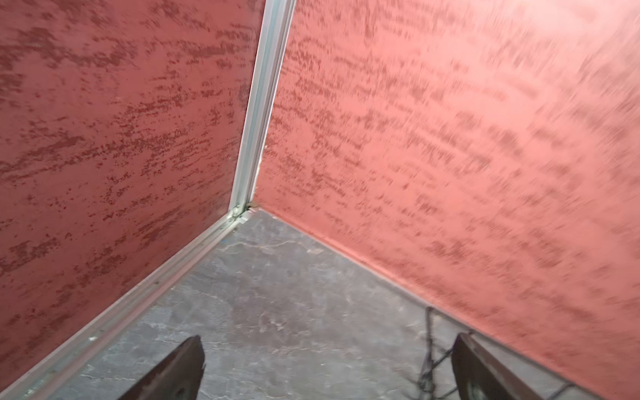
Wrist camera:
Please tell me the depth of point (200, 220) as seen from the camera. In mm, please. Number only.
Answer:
487
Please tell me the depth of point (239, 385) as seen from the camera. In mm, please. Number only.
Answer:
298
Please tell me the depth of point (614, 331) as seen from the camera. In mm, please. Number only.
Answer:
436
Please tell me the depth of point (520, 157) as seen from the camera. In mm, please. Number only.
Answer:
376
